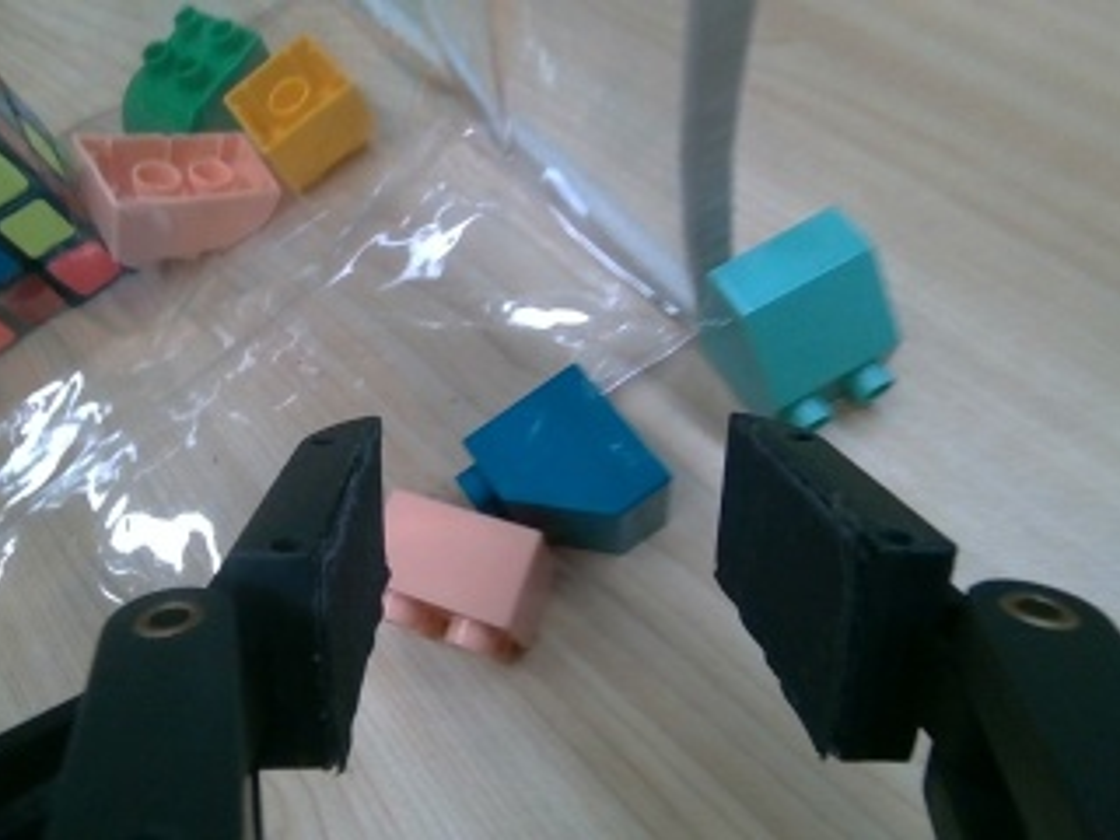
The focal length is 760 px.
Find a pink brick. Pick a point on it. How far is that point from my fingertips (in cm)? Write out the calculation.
Where the fingertips would meet: at (548, 465), depth ≈ 11.2 cm
Pink brick: at (467, 575), depth ≈ 14.3 cm
Forward = object depth − fingertip depth = 14.3 − 11.2 = 3.1 cm
Right of the fingertips ≈ -1.3 cm
Down from the fingertips ≈ 2.2 cm
Distance = √(forward² + right² + down²) = √(3.1² + (-1.3)² + 2.2²) = 4.0 cm
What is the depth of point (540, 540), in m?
0.143
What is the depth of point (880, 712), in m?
0.074
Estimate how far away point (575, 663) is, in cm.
16.3
